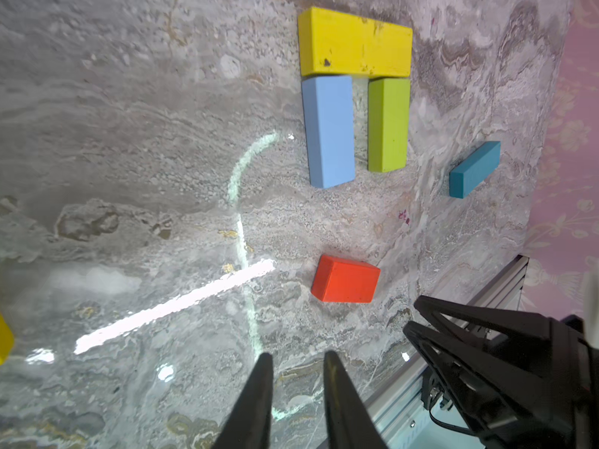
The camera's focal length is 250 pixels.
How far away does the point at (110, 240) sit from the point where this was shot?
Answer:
about 4.5 inches
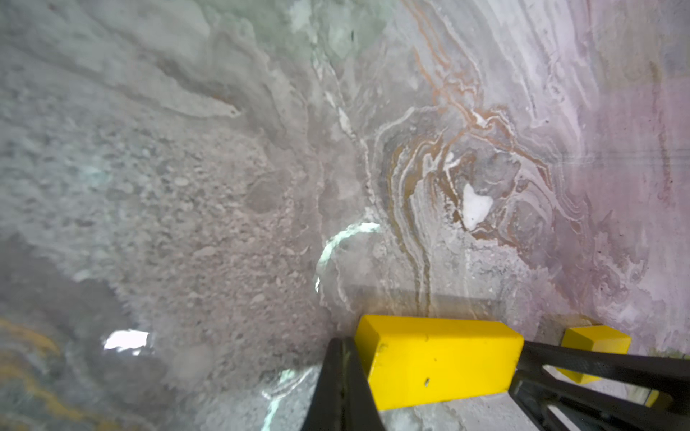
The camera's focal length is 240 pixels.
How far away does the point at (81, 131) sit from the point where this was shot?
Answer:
about 2.3 inches
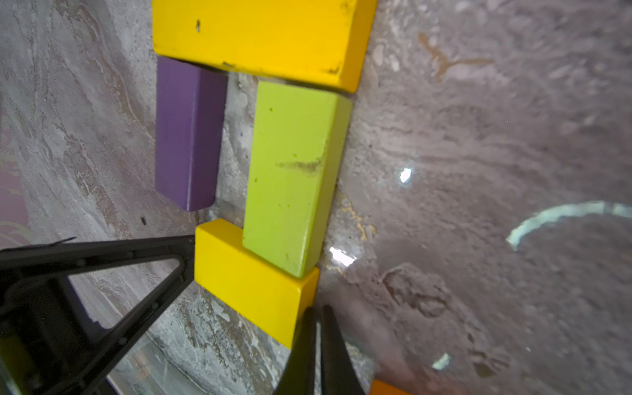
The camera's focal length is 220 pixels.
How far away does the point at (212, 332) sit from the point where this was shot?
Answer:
about 5.6 inches
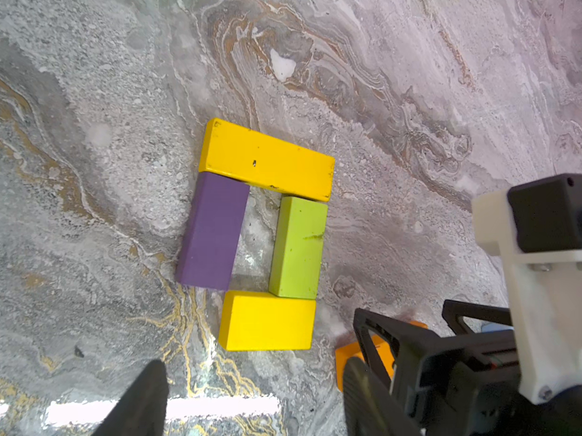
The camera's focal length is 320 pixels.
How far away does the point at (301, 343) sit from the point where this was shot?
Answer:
about 8.4 inches
